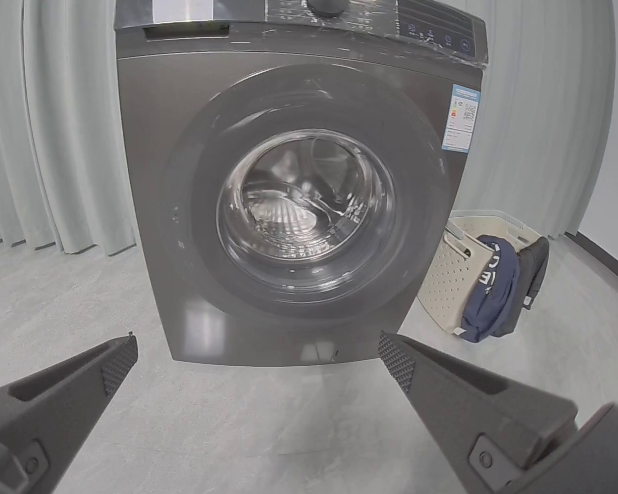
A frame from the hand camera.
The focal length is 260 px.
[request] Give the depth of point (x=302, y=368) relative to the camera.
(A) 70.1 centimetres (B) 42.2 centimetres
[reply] (A)
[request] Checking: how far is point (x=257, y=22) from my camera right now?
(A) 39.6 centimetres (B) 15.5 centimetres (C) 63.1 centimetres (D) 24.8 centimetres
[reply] (D)
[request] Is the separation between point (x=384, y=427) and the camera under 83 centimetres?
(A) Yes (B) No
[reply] (A)
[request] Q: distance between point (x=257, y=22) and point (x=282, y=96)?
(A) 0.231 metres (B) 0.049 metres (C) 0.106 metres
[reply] (C)
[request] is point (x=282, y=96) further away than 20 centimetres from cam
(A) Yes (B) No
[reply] (A)
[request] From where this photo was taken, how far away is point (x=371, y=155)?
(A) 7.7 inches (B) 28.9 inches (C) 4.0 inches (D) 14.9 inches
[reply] (D)
